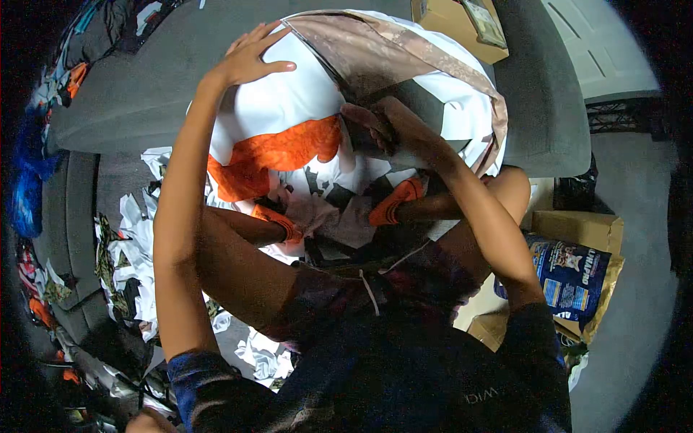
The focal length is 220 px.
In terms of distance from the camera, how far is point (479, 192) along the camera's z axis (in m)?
0.25

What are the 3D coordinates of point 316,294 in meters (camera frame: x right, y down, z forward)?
(-0.054, 0.132, 0.383)

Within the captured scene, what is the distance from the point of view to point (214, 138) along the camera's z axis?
371mm

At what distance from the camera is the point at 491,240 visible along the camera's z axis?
0.25 meters

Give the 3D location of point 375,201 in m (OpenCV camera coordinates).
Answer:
(0.096, -0.066, 0.734)

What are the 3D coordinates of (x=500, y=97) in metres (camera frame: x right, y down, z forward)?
(0.285, -0.229, 0.289)

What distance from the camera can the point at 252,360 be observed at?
2.387ft

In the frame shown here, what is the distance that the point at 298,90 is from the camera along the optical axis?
296 millimetres

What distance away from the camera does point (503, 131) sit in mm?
319

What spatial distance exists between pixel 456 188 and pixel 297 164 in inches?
17.71

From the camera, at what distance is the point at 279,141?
16.43 inches

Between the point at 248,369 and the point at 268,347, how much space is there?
0.769 feet

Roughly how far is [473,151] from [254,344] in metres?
0.95

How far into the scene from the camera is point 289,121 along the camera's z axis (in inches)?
13.01

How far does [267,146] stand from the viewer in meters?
0.47

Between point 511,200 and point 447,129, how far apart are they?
0.22 m
